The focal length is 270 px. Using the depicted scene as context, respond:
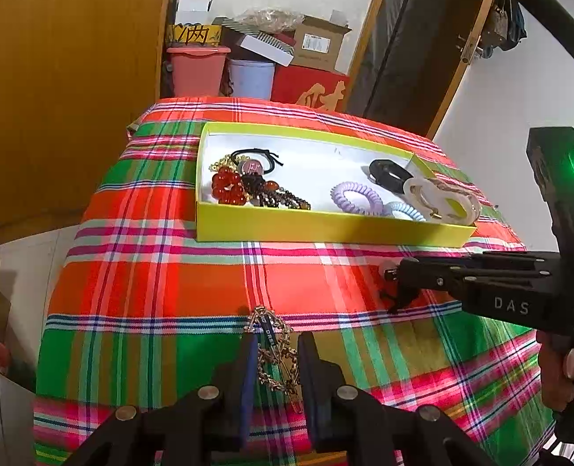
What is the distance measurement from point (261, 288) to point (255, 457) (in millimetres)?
104

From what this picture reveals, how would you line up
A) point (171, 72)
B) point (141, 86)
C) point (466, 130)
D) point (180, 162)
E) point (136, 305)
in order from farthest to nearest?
point (466, 130)
point (171, 72)
point (141, 86)
point (180, 162)
point (136, 305)

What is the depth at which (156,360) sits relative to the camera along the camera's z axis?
123 mm

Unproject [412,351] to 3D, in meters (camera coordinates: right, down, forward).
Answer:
(0.088, 0.079, 0.161)

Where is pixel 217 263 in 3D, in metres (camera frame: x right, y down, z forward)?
(-0.047, 0.020, 0.180)

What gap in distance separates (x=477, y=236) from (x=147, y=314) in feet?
1.232

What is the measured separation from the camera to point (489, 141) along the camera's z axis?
1.449 meters

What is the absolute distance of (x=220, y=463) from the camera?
0.092 meters

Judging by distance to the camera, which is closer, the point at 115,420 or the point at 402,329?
the point at 115,420

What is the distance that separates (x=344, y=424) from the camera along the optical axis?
6.4cm

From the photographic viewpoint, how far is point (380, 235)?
0.221m

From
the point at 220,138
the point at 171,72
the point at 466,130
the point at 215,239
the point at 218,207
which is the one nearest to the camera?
the point at 218,207

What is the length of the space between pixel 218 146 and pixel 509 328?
14.51 inches

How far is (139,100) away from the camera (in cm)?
60.2

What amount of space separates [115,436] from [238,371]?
48 millimetres

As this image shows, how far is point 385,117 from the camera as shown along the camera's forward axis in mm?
1934

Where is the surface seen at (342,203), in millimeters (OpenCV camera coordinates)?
(52, -29, 253)

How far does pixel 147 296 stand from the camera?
14.9cm

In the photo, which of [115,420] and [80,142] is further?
[80,142]

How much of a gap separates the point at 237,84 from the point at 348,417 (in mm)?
1123

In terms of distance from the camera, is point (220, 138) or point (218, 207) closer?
point (218, 207)

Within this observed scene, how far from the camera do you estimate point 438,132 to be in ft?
6.056

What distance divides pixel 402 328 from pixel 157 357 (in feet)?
0.529
